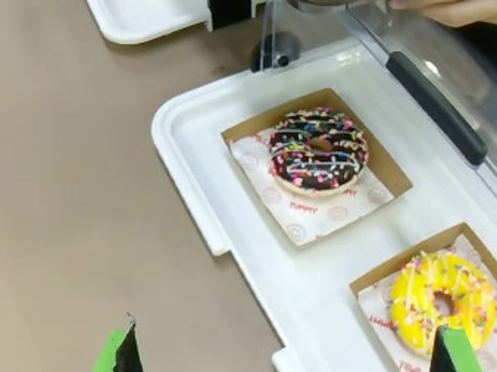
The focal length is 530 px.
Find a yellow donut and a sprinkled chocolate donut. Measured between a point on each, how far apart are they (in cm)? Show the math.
Yellow donut: at (440, 277), depth ≈ 42.7 cm
Sprinkled chocolate donut: at (319, 153), depth ≈ 48.8 cm
Gap across the image ≈ 14.4 cm
Depth gap = 48.8 - 42.7 = 6.1 cm
Straight-line distance = sqrt(gap across the image^2 + depth gap^2) = sqrt(14.4^2 + 6.1^2) = 15.6 cm
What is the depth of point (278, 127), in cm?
50.6
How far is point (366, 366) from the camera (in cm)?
41.8
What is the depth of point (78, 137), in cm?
53.9
